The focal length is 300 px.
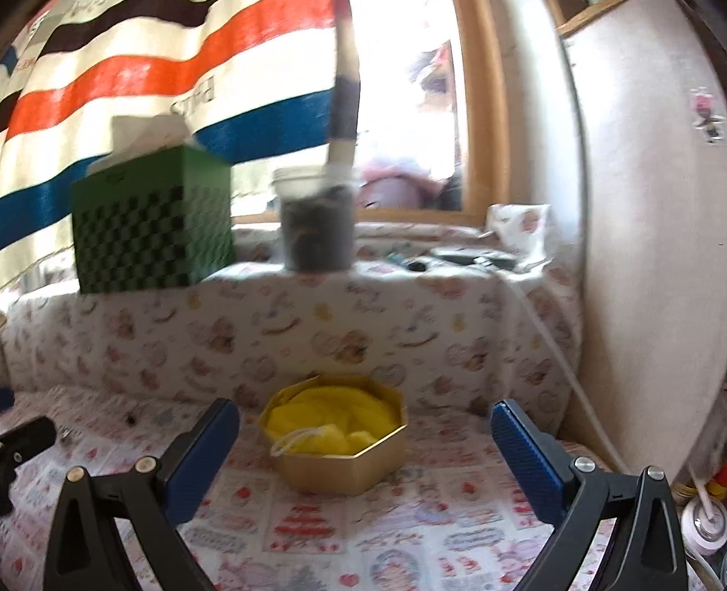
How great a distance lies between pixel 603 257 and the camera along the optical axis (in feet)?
0.777

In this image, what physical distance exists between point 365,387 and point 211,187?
26.0 centimetres

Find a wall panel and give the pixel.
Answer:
[660, 230]

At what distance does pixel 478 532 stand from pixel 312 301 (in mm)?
232

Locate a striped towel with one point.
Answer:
(126, 84)

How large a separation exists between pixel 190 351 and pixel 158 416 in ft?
0.287

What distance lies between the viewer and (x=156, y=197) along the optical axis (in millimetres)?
210

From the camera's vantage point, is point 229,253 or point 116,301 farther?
point 229,253

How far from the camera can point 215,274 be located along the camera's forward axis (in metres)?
0.278

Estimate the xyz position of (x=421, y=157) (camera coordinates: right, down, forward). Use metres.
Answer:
(0.093, -0.225, 0.443)

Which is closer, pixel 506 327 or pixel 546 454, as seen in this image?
pixel 546 454

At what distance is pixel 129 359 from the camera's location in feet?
0.880

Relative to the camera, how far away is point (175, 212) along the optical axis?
0.216 metres

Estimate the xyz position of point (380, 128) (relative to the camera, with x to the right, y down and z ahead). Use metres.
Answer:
(0.027, -0.272, 0.431)

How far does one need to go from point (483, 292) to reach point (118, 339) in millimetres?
409

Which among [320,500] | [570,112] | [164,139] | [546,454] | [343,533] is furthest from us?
[570,112]

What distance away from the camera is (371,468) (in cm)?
18.3

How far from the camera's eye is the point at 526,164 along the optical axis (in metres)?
0.354

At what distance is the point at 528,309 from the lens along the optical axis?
277 millimetres
